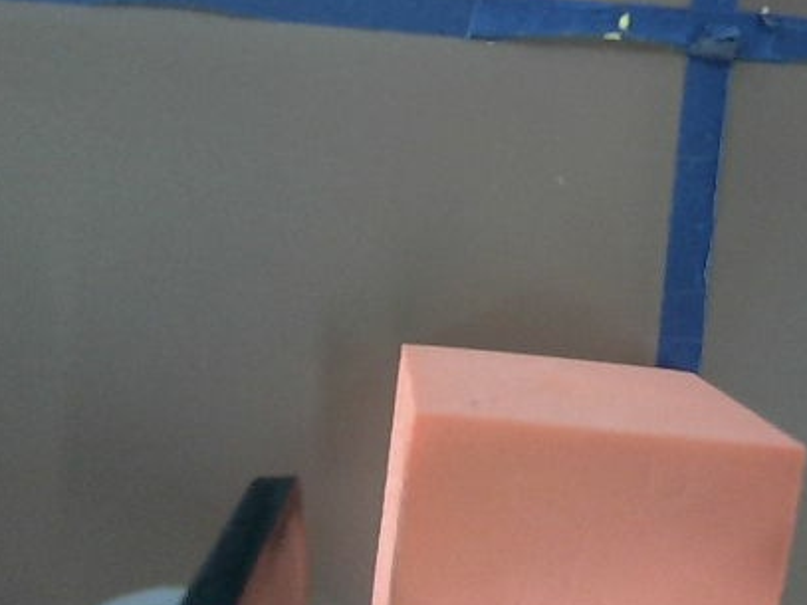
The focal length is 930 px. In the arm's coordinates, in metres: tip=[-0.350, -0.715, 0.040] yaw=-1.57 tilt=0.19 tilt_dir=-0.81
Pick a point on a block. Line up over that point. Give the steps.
Block: pixel (577, 568)
Spot straight below the gripper: (578, 502)
Offset right in the image: about -0.004 m
Offset up in the image: about -0.004 m
Image right, in the arm's axes = (cos(yaw), sin(yaw)) = (cos(-1.57), sin(-1.57)) = (0.001, -1.000)
Image up, in the arm's axes = (-sin(yaw), cos(yaw)) = (1.000, 0.001)
Move = offset right * image right + offset up * image up = -0.004 * (0.001, -1.000) + (-0.004) * (1.000, 0.001) = (-0.004, 0.004) m
Goal = tip + move = (-0.350, -0.715) + (-0.004, 0.004) = (-0.354, -0.711) m
Length of the move = sqrt((-0.004)^2 + 0.004^2) = 0.006 m
Lined up before the move (within 0.02 m)? 0.006 < 0.02, so yes
